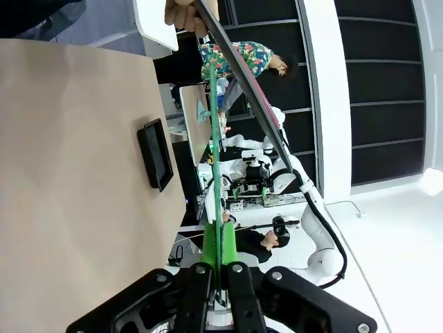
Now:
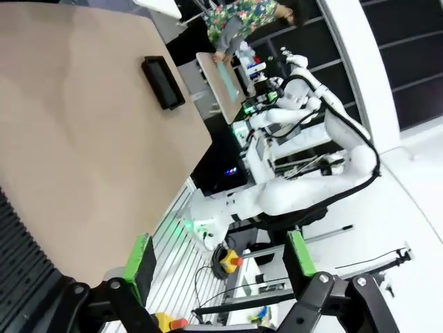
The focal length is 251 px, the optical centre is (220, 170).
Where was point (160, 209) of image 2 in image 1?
hidden
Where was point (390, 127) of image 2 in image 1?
[342, 181]
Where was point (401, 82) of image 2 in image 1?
[363, 141]
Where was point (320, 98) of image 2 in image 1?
[305, 193]
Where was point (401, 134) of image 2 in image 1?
[352, 189]
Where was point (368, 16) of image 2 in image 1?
[348, 73]
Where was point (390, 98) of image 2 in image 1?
[349, 154]
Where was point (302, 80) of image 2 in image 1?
[293, 174]
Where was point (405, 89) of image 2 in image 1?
[366, 148]
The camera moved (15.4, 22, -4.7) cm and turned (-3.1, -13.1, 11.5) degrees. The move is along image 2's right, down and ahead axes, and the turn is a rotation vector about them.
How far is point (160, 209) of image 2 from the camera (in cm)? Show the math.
Same point in image 1: hidden, so can't triangulate
Depth ≈ 59.2 cm
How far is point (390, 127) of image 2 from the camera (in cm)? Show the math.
Same point in image 1: (342, 181)
Lens distortion: too large to triangulate
Depth ≈ 410.3 cm
